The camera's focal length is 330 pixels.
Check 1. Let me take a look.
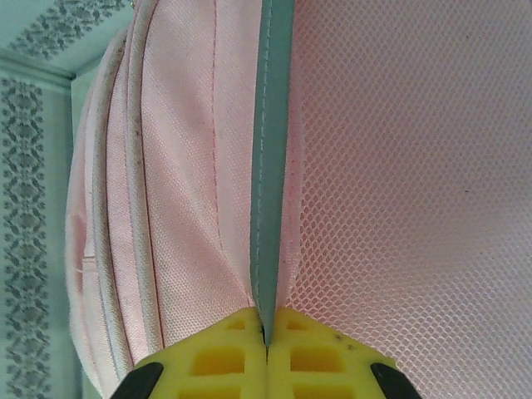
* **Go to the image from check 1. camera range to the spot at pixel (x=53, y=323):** 648 mm
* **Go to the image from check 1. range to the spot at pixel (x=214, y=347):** 71 mm
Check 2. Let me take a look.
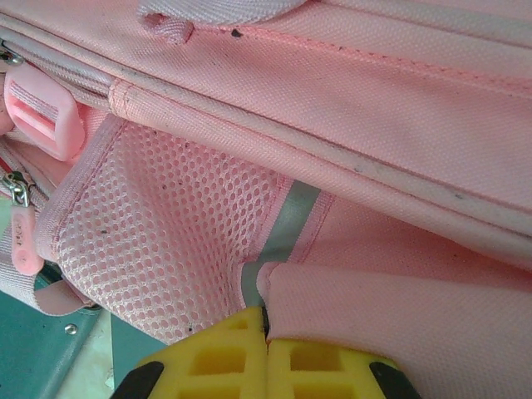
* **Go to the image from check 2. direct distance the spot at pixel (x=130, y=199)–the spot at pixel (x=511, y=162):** 102 mm
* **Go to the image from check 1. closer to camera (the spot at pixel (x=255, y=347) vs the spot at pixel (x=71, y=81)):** the spot at pixel (x=255, y=347)
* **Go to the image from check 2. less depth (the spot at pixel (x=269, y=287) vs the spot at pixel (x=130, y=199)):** the spot at pixel (x=269, y=287)
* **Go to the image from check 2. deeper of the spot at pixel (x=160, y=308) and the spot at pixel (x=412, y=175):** the spot at pixel (x=160, y=308)
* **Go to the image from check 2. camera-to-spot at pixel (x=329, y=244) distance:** 95 mm
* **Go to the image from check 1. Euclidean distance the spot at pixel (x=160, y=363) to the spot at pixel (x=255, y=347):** 19 mm
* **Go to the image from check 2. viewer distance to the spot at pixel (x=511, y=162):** 69 mm
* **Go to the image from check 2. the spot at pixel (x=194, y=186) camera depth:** 106 mm
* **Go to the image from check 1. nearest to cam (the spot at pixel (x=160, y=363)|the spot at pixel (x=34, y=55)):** the spot at pixel (x=160, y=363)
